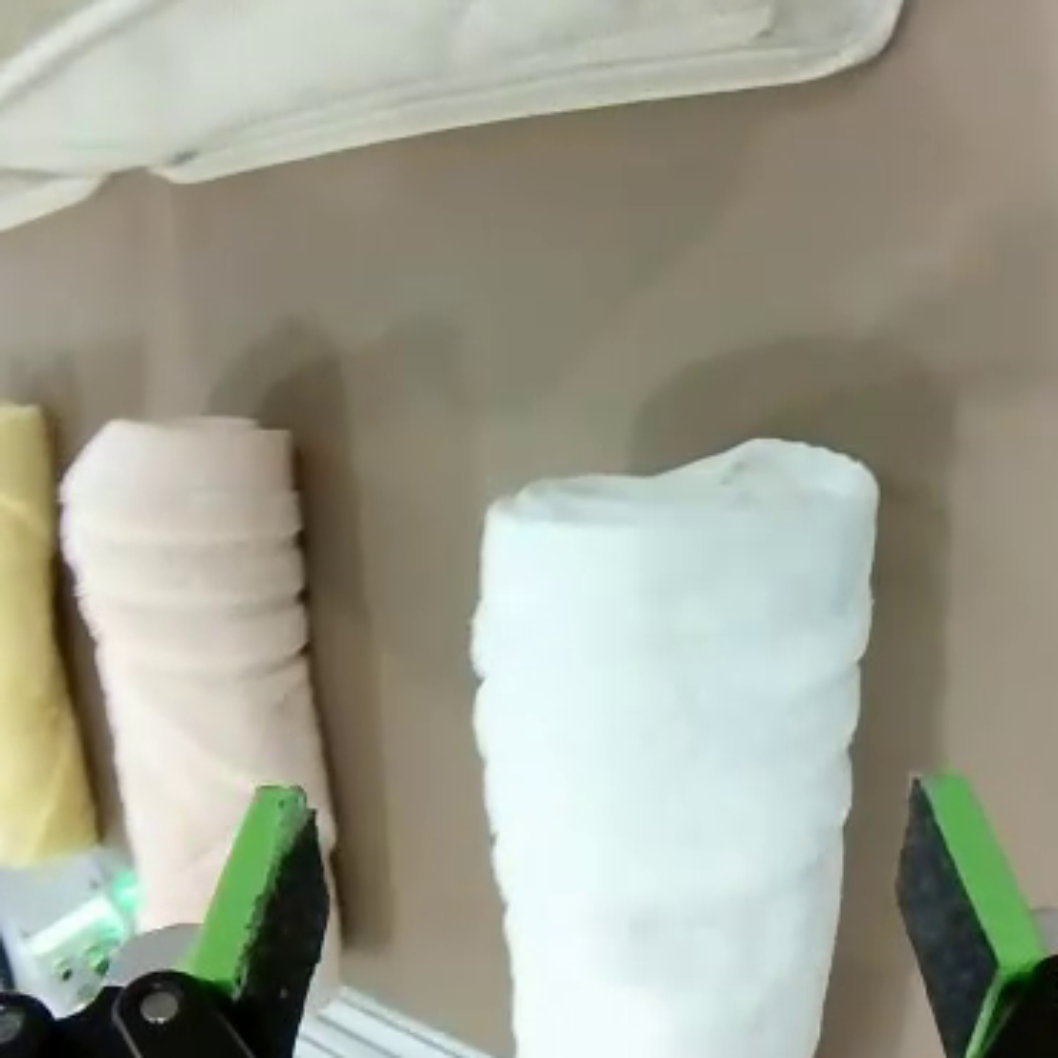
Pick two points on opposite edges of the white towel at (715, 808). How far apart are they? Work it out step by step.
Actual size ≈ 8.2 cm
Edge pixels: (484, 789), (847, 819)
Size in pixels = √((847 - 484)² + (819 - 789)²) = 364 px
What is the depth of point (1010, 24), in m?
0.202
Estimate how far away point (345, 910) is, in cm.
37.4
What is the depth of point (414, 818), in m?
0.342
